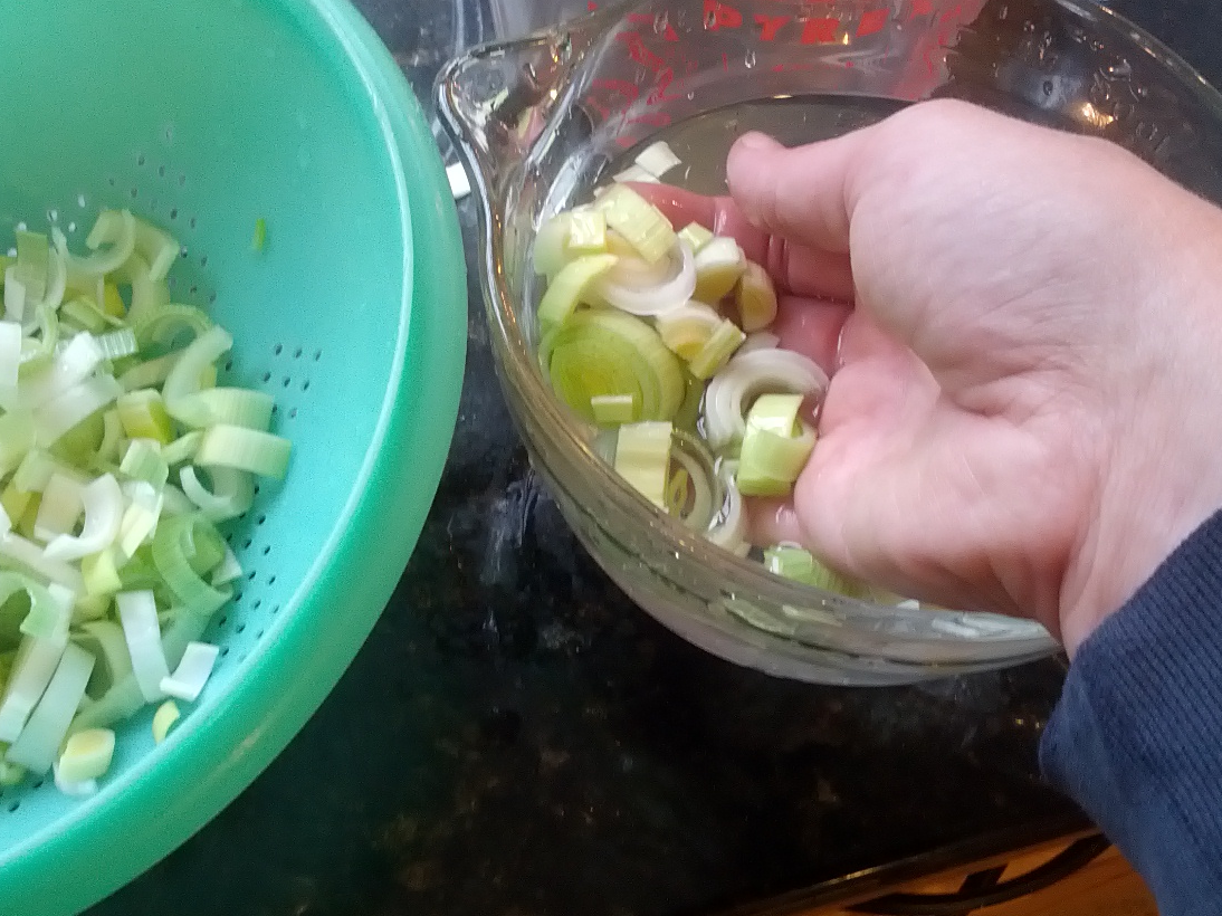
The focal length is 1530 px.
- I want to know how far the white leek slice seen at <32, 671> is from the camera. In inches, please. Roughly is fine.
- 13 inches.
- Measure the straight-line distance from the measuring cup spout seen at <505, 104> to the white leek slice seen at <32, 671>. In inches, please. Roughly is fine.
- 6 inches.
